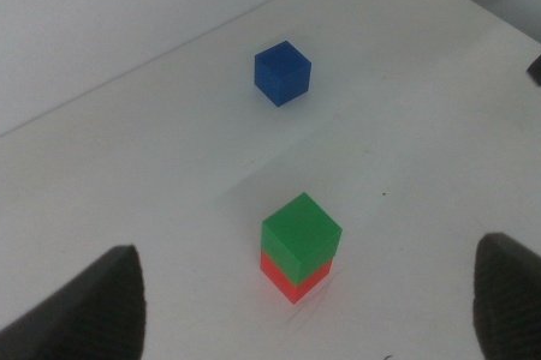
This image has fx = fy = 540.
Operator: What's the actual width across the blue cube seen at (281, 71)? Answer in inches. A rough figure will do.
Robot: about 3 in
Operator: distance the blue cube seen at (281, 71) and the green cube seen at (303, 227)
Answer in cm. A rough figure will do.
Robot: about 26 cm
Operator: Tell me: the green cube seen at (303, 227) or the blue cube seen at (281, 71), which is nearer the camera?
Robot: the green cube
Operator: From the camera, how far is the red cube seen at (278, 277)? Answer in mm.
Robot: about 532 mm
